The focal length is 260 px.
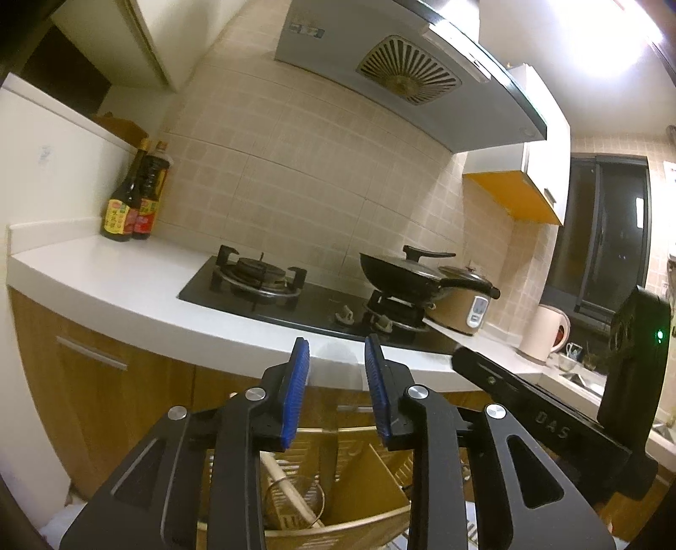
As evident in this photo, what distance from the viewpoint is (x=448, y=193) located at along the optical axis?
108.4cm

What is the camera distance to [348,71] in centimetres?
72.3

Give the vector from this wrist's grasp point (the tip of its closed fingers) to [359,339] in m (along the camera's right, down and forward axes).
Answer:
(0.040, 0.074, 0.348)

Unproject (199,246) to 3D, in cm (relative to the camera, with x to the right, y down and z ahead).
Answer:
(-47.3, -12.0, 79.2)

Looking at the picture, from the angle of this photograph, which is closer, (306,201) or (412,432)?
(412,432)

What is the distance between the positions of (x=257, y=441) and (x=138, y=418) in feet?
1.37

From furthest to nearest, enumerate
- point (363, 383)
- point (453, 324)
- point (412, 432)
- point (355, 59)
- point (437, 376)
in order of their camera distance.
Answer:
point (453, 324)
point (355, 59)
point (437, 376)
point (363, 383)
point (412, 432)

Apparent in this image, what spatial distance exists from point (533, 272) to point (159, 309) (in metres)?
1.63

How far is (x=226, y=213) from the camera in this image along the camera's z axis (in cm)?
80.4

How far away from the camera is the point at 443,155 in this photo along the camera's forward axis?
102.9 cm

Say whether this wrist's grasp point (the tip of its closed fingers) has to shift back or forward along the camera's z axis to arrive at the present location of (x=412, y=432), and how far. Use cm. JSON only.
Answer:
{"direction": "back", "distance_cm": 6.4}

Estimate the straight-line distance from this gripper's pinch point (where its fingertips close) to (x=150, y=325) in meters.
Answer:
0.27

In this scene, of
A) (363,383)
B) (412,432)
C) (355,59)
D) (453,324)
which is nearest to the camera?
(412,432)

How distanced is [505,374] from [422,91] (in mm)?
952

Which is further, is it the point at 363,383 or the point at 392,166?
the point at 392,166

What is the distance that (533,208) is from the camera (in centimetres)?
101.7

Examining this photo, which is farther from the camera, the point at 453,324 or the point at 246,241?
the point at 453,324

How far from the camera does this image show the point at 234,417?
68 millimetres

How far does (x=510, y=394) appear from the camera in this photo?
10.9 cm

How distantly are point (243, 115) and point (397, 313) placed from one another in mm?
840

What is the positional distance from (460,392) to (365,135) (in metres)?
0.93

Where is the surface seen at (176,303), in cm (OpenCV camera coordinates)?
(-24.2, 3.3, 33.5)

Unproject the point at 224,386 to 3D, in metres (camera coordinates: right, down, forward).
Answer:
(-0.164, 0.151, 0.327)

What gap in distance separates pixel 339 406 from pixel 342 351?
99 mm

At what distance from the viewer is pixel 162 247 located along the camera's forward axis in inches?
24.27

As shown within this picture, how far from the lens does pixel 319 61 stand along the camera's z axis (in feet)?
2.24

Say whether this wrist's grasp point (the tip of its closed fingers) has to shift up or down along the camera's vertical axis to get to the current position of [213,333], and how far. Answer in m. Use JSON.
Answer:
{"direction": "down", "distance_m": 0.032}
